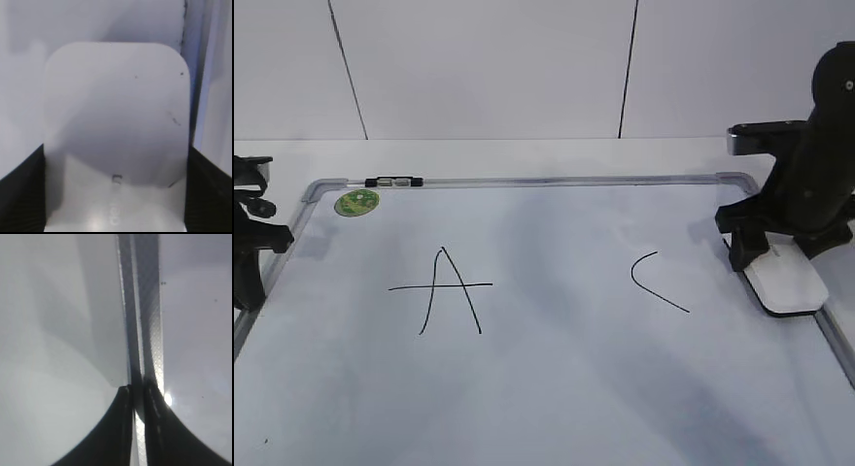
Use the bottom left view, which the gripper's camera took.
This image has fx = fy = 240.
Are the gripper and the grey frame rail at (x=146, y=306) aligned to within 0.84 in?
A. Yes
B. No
B
